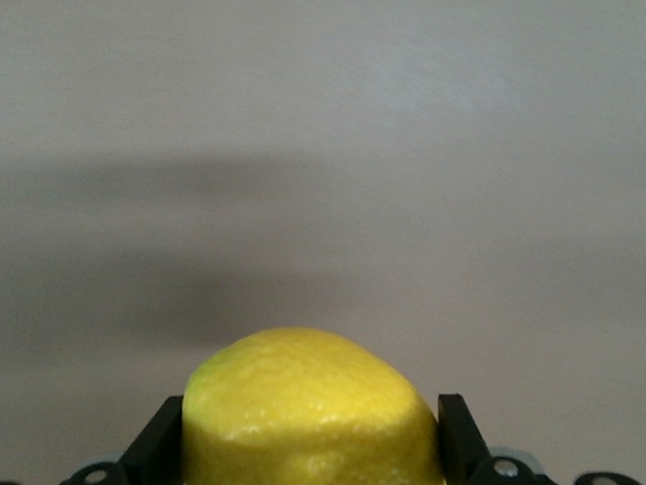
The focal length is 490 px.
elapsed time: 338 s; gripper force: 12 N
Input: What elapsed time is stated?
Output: 338 seconds
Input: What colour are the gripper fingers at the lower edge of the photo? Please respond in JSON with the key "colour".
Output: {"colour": "black"}
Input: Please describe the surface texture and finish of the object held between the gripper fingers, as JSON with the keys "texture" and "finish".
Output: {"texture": "slightly dimpled", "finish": "shiny"}
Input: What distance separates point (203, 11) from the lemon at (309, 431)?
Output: 28.0 centimeters
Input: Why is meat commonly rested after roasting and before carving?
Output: Resting allows the meat to retain more of its juices when it is carved.
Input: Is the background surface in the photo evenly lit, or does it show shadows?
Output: The background surface shows soft, dark shadows, most noticeably on the left side.
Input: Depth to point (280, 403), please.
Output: 12.8 centimeters
